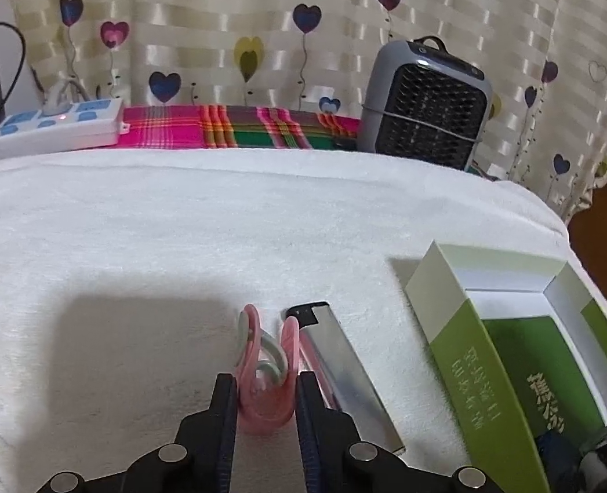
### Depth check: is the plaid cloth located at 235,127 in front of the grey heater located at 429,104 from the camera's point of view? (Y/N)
N

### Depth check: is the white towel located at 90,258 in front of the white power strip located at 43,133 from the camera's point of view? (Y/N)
Y

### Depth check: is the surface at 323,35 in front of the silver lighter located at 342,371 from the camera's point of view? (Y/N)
N

